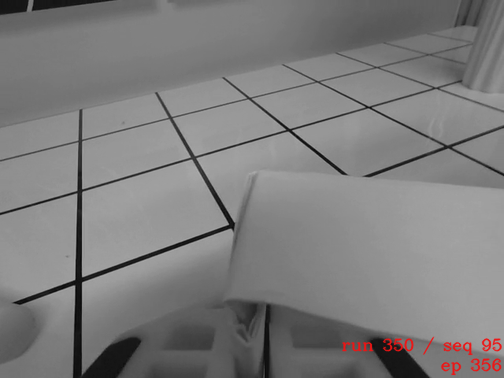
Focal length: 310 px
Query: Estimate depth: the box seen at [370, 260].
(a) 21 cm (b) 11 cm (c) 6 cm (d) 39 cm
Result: c
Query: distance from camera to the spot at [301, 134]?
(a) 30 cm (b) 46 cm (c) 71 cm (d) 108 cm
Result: a
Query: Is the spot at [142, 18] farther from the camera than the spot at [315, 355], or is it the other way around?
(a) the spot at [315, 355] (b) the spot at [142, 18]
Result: b
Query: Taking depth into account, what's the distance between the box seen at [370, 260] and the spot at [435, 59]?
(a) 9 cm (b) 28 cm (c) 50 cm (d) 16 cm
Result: c
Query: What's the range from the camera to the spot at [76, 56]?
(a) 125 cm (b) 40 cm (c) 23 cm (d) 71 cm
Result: b
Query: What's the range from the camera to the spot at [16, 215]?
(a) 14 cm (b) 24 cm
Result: b
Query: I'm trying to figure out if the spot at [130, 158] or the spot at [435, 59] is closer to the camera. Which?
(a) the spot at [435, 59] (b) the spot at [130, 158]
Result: b
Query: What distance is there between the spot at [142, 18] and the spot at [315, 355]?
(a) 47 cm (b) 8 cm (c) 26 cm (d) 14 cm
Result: a
